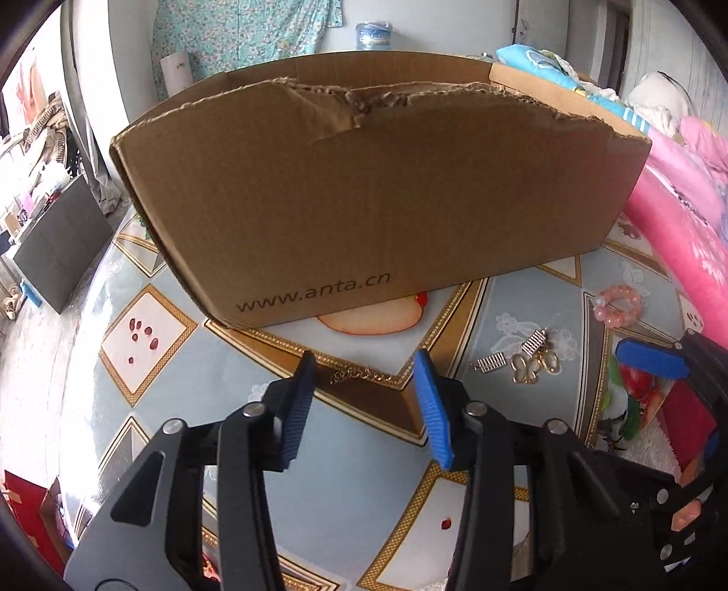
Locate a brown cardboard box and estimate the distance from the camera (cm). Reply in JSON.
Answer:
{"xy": [373, 200], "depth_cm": 9.8}

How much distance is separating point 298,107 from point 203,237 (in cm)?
5.8

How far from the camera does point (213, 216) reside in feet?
0.28

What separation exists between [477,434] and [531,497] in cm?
2.8

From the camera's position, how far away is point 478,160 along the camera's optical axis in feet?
0.30

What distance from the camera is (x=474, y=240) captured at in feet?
0.43

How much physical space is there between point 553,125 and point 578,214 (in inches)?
3.16

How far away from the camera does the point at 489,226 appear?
0.12m

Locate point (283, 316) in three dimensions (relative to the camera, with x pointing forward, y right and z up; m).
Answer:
(0.139, -0.042, -0.014)

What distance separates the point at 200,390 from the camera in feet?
0.39

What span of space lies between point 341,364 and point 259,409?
0.06 metres

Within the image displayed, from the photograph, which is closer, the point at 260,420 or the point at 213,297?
the point at 260,420

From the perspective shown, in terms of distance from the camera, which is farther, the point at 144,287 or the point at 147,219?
the point at 144,287

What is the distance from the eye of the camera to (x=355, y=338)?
5.46 inches

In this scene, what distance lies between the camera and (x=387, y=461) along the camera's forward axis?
3.97 inches

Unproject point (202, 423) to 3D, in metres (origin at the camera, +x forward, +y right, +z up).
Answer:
(0.107, -0.079, -0.065)

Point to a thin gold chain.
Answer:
(362,376)

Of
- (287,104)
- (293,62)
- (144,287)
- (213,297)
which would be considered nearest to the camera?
(287,104)

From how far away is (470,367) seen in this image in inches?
5.00
